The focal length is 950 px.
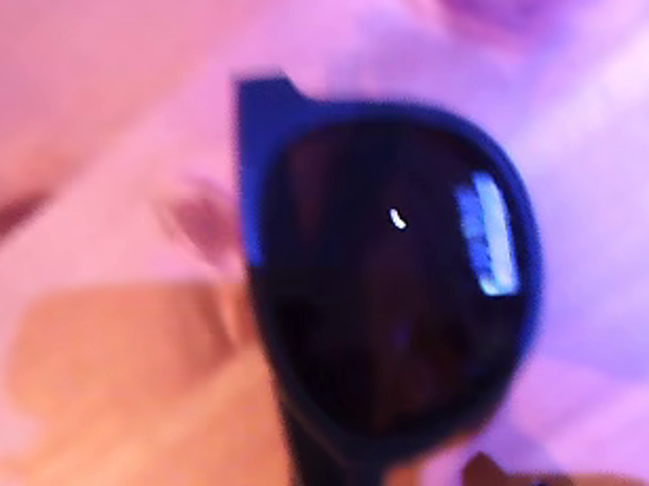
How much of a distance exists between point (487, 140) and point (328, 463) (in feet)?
0.205

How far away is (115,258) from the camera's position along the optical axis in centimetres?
18.8

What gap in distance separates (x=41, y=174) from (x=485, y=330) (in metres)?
0.095

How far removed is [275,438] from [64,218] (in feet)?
0.197

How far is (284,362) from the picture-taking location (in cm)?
14.8

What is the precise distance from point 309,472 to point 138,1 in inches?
3.74

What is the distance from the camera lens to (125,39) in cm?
18.8

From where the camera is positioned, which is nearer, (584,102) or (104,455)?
(584,102)

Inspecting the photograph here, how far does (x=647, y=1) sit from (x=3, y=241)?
5.08 inches

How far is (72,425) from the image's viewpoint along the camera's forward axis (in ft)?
0.622

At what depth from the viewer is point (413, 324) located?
15.1 centimetres

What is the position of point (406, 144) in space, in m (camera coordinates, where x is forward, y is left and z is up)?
(0.155, -0.013, 0.016)

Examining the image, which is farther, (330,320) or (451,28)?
(451,28)

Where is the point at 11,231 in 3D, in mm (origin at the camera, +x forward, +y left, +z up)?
(194, 62, 2)

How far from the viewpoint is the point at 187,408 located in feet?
0.603

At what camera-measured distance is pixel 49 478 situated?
0.191 metres

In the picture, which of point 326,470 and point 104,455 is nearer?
point 326,470

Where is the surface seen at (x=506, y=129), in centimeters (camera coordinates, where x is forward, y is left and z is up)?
(17.0, -3.2, 2.0)

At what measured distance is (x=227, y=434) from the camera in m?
0.182

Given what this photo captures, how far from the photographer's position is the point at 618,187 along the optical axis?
0.165 metres
